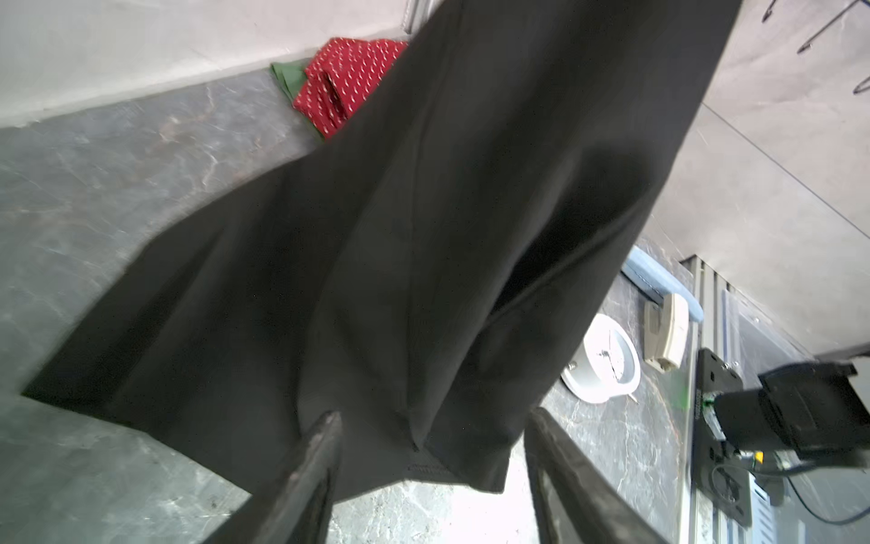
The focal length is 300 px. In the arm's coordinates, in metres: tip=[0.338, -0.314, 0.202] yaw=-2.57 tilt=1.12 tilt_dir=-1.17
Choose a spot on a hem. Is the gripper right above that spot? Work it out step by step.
Hem: at (423, 466)
Going straight down, the gripper lands at: (357, 468)
Gap right in the image ≈ 0.055 m
Gap up in the image ≈ 0.003 m
Image right, in the arm's axes = (cos(yaw), sin(yaw)) = (cos(-2.57), sin(-2.57)) = (-0.841, -0.541)
Image up, in the arm's axes = (-sin(yaw), cos(yaw)) = (0.541, -0.841)
Move = gap right × image right + gap up × image up = 0.055 × (-0.841, -0.541) + 0.003 × (0.541, -0.841) = (-0.045, -0.032) m
Goal = tip + move = (0.338, -0.314) + (-0.045, -0.032) = (0.293, -0.346) m
Distance to move = √((-0.045)² + (-0.032)²) = 0.055 m
Lined up (within 0.02 m)? 0.055 ≥ 0.02, so no
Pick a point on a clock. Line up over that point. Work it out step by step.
Clock: at (607, 358)
Going straight down, the gripper lands at: (357, 468)
Gap right in the image ≈ 0.258 m
Gap up in the image ≈ 0.099 m
Image right, in the arm's axes = (cos(yaw), sin(yaw)) = (cos(-2.57), sin(-2.57)) = (-0.841, -0.541)
Image up, in the arm's axes = (-sin(yaw), cos(yaw)) = (0.541, -0.841)
Move = gap right × image right + gap up × image up = 0.258 × (-0.841, -0.541) + 0.099 × (0.541, -0.841) = (-0.163, -0.223) m
Goal = tip + move = (0.338, -0.314) + (-0.163, -0.223) = (0.175, -0.537) m
Distance to move = √((-0.163)² + (-0.223)²) = 0.276 m
Lined up before the move (within 0.02 m)? 0.276 ≥ 0.02, so no
